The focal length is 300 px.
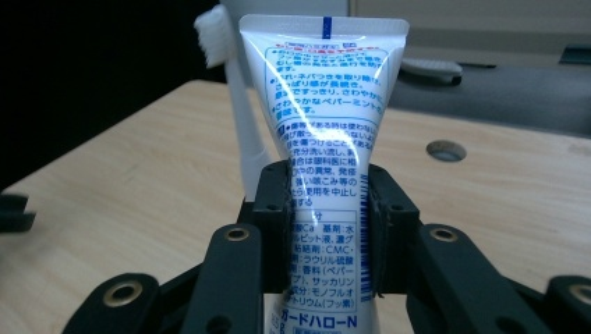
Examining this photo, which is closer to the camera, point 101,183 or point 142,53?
point 101,183

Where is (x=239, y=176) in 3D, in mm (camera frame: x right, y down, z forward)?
(-75, 13, 410)

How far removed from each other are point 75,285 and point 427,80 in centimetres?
196.7

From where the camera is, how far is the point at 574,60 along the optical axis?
3.561 ft

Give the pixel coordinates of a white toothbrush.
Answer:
(241, 109)

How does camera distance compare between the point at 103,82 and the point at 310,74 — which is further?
the point at 103,82

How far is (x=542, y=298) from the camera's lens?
0.06m

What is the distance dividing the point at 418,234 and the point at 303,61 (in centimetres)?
7.0

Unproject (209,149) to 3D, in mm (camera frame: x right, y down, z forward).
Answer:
(-131, -26, 467)

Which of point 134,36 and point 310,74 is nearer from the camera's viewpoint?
point 310,74

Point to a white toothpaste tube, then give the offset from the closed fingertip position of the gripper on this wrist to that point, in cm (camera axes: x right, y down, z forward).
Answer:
(324,131), offset (0.0, -1.8, -1.8)

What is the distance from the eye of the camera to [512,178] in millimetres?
353

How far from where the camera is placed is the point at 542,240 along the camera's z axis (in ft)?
0.94

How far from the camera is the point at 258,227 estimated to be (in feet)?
0.25

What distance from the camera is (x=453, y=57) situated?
4.174 ft

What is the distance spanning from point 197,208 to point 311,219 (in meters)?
0.31

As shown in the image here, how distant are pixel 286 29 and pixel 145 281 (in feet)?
0.32

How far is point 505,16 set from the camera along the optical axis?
3.610 feet

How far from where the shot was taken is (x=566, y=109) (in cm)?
145.7
